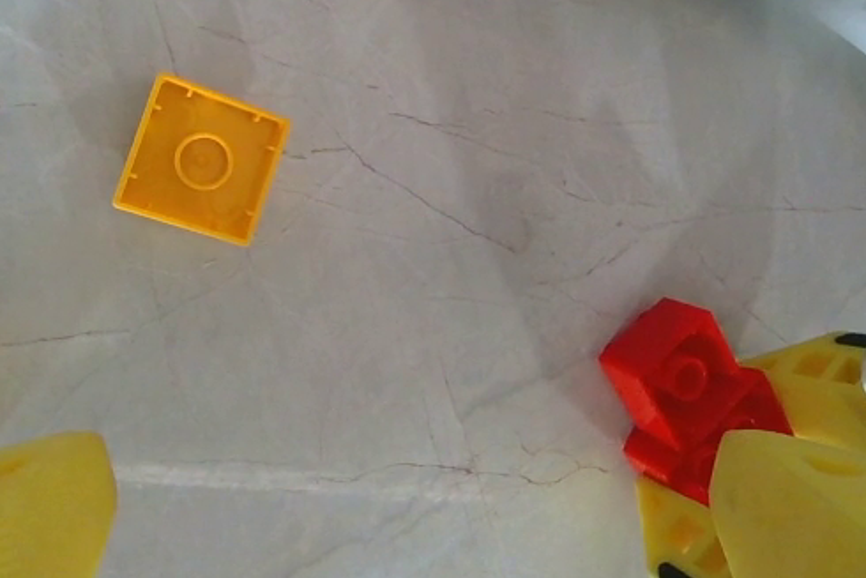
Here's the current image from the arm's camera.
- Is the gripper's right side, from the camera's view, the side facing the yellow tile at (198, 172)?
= no
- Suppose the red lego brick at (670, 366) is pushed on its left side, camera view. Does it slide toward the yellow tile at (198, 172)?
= no
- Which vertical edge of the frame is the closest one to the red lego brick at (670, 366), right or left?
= right
